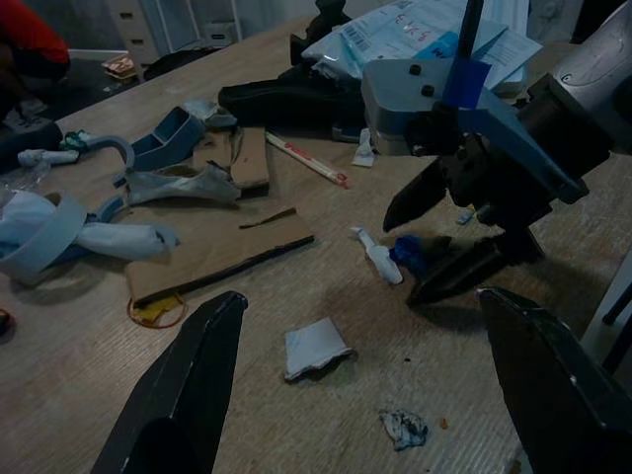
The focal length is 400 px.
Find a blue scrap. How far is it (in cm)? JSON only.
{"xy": [409, 253], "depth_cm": 28.9}
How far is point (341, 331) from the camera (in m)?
0.262
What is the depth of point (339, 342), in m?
0.252
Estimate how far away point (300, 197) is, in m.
0.372
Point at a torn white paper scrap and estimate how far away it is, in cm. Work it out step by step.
Pixel: (316, 346)
Endpoints: (285, 359), (340, 335)
Apparent size = sqrt((340 - 285)^2 + (359 - 335)^2) = 60 px
Real size ≈ 3.7 cm
Depth = focal length * real size / apparent size = 400 * 3.7 / 60 = 24.7 cm
